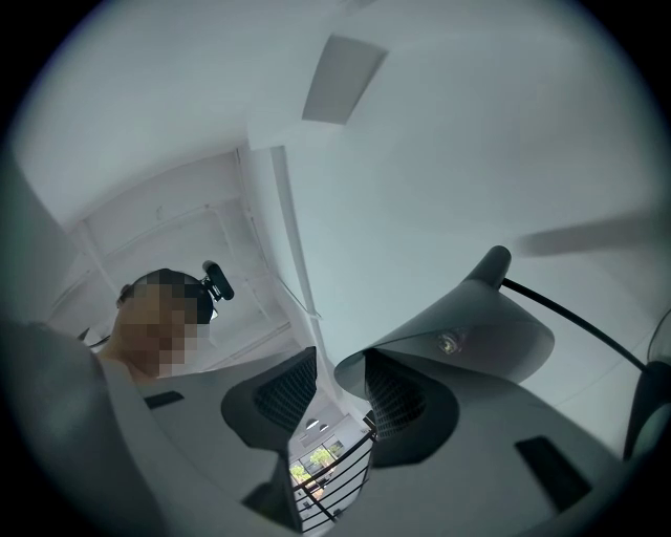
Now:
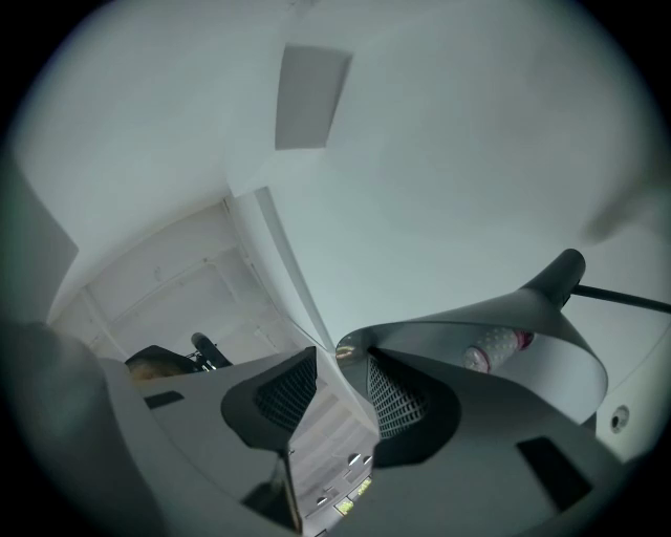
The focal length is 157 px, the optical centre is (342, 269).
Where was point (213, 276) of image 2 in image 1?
[212, 223]
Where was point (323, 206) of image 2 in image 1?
[332, 175]
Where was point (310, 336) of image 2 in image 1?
[296, 297]
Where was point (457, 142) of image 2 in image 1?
[450, 148]
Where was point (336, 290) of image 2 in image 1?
[327, 253]
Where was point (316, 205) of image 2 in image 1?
[325, 173]
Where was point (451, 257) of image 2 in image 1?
[425, 240]
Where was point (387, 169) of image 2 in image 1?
[391, 157]
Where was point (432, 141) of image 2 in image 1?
[430, 143]
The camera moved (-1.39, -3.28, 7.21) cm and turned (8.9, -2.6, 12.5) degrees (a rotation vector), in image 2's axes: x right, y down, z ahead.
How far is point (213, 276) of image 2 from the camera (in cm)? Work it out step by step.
In image 1: (212, 223)
Lens distortion: too large to triangulate
Depth ≈ 126.2 cm
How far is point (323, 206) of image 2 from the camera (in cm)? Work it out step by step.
In image 1: (332, 175)
Lens distortion: too large to triangulate
Depth ≈ 44.3 cm
